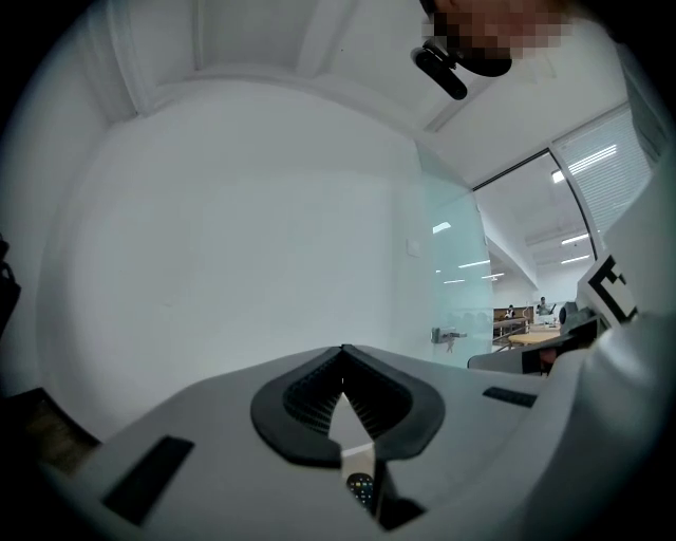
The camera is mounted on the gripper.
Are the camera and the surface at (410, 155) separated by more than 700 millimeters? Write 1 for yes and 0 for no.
1
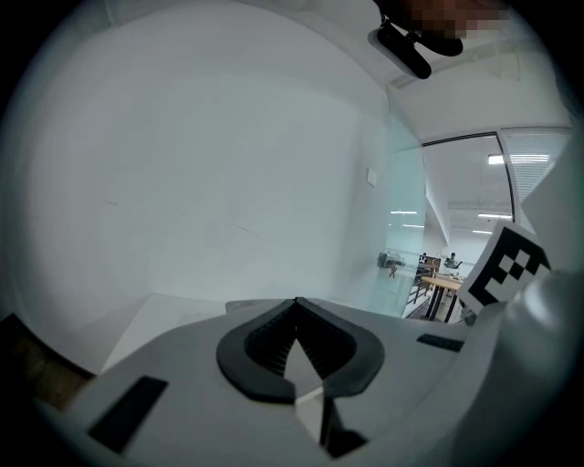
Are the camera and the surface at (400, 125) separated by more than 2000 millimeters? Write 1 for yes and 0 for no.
0
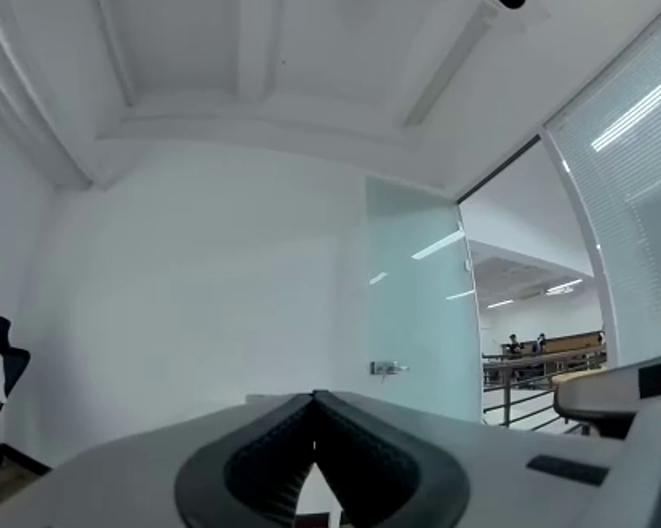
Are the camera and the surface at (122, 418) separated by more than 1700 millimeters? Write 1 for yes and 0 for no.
0
